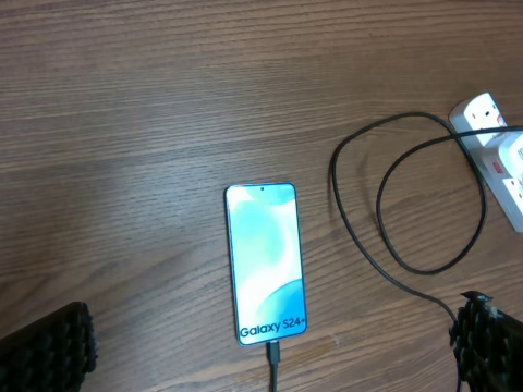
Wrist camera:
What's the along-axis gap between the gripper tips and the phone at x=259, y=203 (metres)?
0.249
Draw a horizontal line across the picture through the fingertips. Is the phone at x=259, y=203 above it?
yes
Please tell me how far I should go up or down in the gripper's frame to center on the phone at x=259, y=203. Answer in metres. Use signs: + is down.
0.091
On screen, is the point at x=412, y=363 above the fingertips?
no
